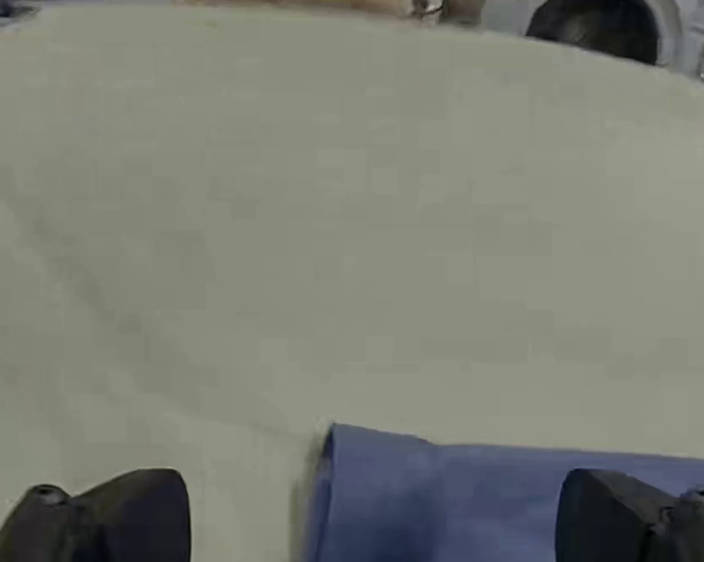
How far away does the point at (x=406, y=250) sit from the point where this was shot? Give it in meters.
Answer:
0.277 meters
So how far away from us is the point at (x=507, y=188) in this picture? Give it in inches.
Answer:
13.2 inches
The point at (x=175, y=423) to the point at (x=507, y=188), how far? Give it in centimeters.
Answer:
27.3 centimeters
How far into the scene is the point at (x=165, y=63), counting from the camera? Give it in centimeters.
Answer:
44.5 centimeters
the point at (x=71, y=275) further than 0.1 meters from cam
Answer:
yes
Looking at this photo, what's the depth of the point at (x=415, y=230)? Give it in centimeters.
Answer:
29.1 centimeters
